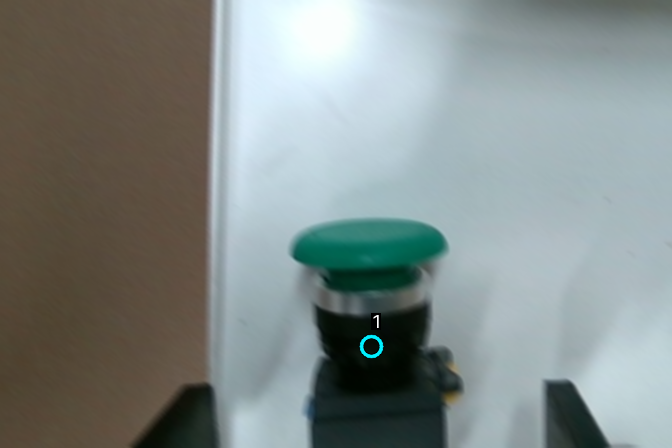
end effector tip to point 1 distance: 4 cm
